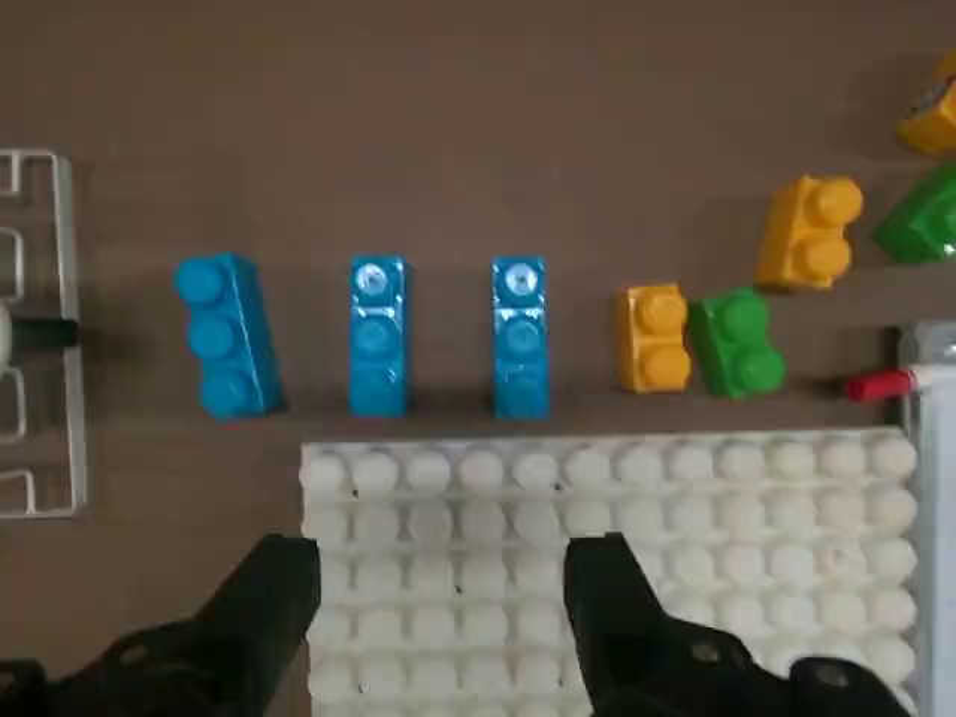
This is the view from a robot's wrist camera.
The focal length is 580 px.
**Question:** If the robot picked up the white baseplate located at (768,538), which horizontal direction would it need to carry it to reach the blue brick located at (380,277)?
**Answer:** left

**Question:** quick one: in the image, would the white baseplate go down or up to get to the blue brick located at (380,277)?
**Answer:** up

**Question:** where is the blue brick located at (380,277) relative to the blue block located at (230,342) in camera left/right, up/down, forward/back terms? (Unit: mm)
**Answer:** right by 81, up by 38, forward by 12

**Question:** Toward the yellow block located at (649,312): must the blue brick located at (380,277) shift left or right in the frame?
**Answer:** right

